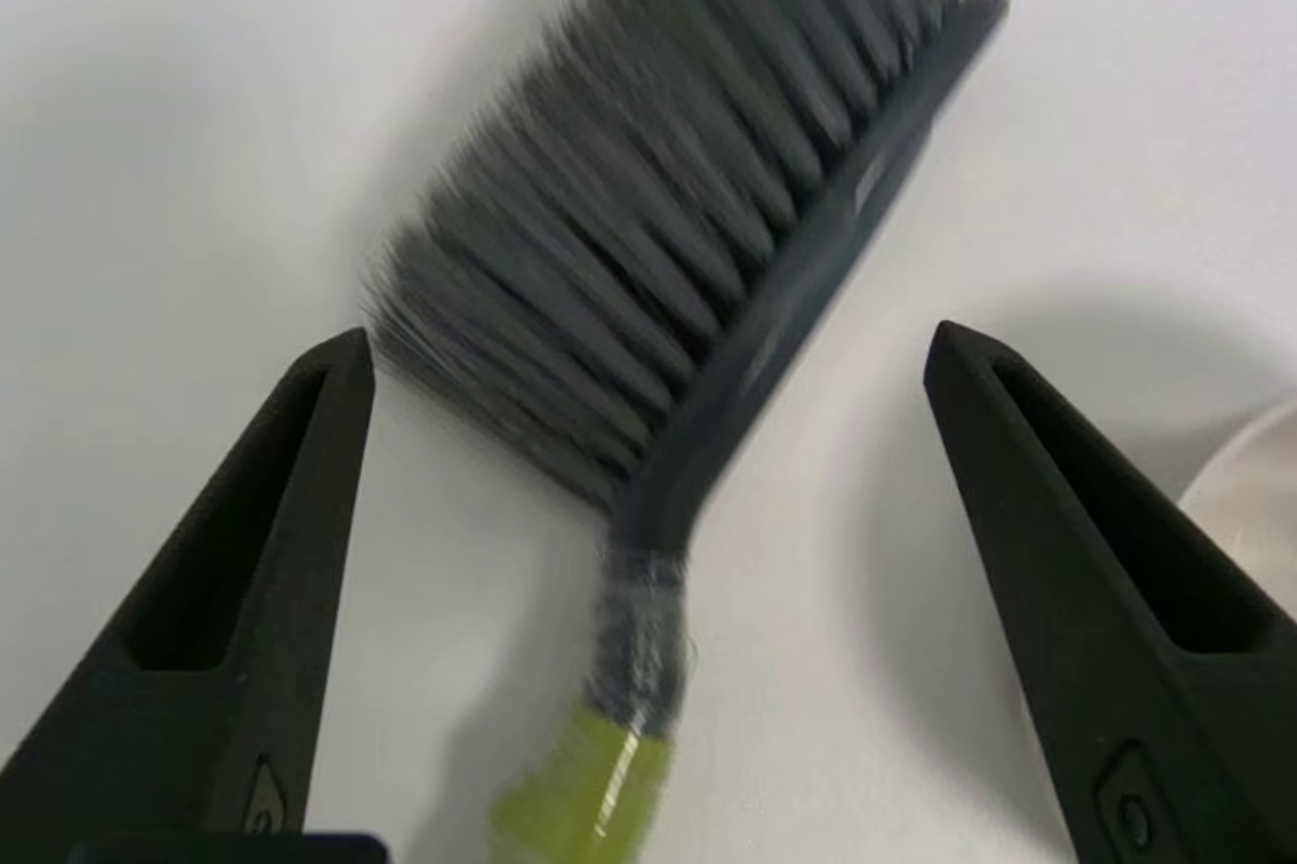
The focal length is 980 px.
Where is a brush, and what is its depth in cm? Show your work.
Location: (663, 194)
Endpoints: (384, 261), (752, 420)
Size in pixels = sqrt((752 - 384)^2 + (420 - 261)^2) = 401 px
Real size: about 8.8 cm
Distance from the camera = focal length * real size / size in pixels = 980 * 8.8 / 401 = 21.5 cm
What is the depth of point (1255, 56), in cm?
24.0
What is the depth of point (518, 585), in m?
0.214
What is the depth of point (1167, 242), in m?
0.230
